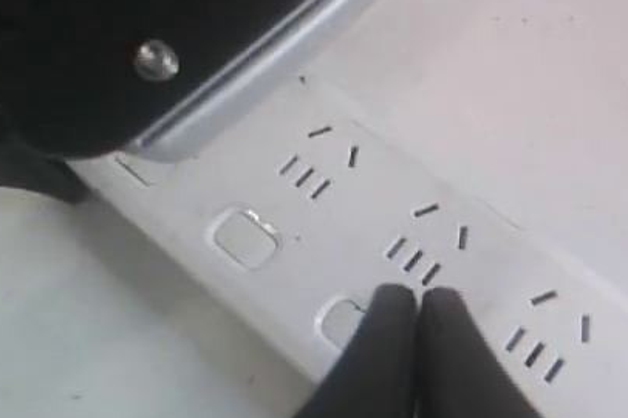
Prompt: What three-part shift, in the hand's frame, reaches the strip at pixel (608,359) in inches? No need to be exact. Number only. Use signs: + is right and down and forward.
Response: +2, +2, +3

